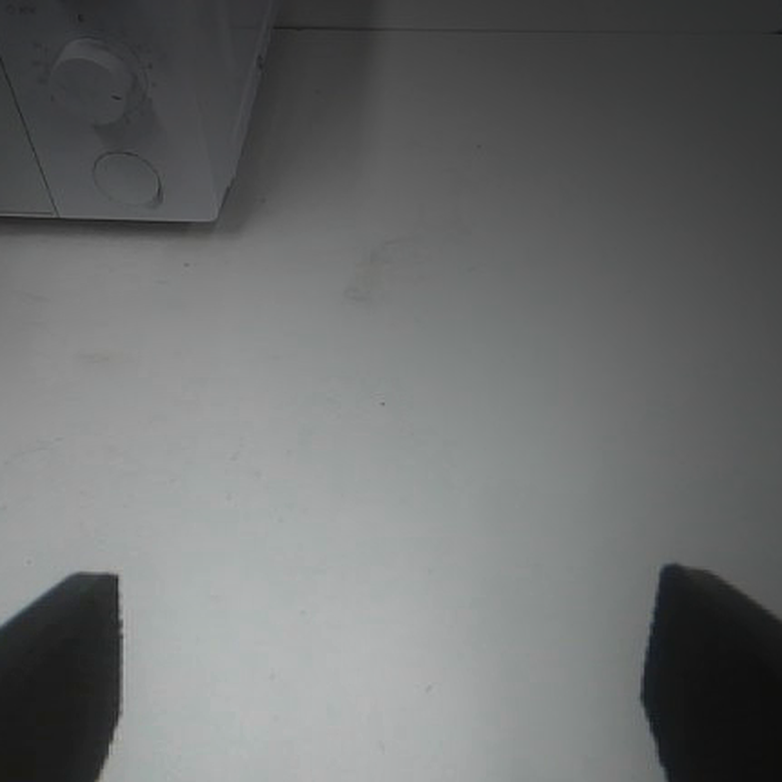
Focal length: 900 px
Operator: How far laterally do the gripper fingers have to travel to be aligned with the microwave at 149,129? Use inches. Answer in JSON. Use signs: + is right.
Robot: {"right_in": -4.4}
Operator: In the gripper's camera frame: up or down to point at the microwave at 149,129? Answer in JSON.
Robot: {"value": "up"}
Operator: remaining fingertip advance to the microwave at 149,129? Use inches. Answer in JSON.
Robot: {"value_in": 15.3}
